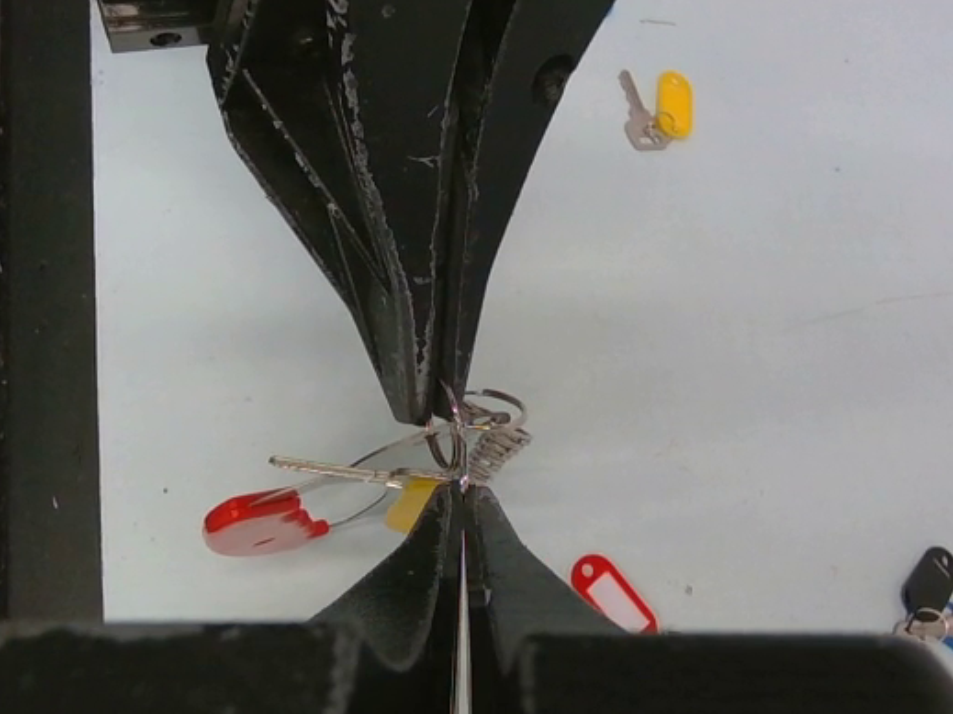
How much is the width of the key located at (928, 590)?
Around 2.4 cm across.

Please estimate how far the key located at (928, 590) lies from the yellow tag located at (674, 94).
Somewhere around 30.6 cm.

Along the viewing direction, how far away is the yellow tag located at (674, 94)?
It's roughly 41.5 cm from the lens.

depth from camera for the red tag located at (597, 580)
I'd say 32.1 cm.

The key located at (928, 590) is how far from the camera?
Approximately 36.9 cm.

